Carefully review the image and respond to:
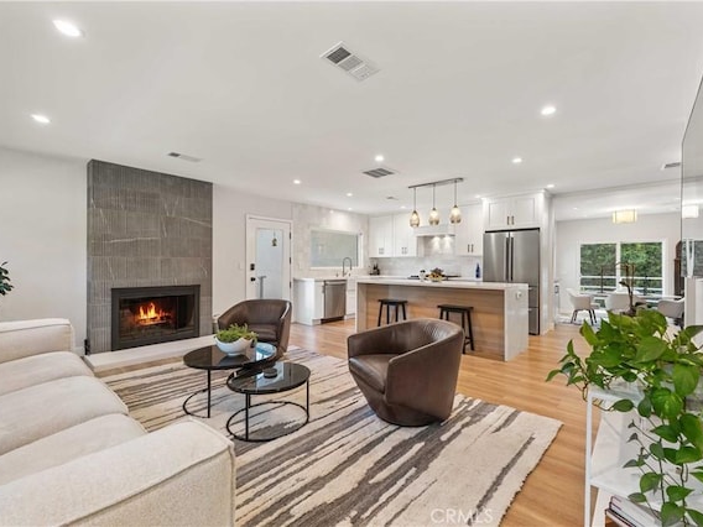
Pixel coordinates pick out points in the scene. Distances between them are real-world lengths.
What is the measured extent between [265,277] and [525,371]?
15.7 feet

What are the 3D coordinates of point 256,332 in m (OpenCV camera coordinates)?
(-1.09, 0.80, 3.97)

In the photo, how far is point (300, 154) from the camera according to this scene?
3967mm

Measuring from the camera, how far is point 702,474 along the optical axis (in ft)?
2.97

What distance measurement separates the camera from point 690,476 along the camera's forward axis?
1243 millimetres

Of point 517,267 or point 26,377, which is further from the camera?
point 517,267

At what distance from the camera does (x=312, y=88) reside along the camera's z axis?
97.4 inches

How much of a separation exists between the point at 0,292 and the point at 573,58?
5342 mm

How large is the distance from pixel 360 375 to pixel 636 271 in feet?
29.6

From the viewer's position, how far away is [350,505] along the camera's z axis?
1.73m

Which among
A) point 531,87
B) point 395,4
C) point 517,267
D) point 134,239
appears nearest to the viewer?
point 395,4

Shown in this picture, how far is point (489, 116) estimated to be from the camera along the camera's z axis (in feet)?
9.49

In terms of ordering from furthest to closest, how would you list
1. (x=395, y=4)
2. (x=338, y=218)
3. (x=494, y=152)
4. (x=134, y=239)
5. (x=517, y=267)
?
(x=338, y=218) > (x=517, y=267) > (x=134, y=239) > (x=494, y=152) > (x=395, y=4)

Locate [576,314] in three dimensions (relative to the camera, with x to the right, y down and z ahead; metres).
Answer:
(4.79, 1.09, 7.14)

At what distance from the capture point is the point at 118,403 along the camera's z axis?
179cm

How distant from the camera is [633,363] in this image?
103 centimetres

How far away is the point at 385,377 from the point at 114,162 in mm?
4403

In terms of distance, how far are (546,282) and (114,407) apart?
6.25 metres

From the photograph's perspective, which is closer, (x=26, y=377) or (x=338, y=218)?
(x=26, y=377)

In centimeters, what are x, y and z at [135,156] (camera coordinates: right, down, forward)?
(-260, -129, 417)

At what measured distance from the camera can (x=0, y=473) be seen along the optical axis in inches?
47.6

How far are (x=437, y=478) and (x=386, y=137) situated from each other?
114 inches
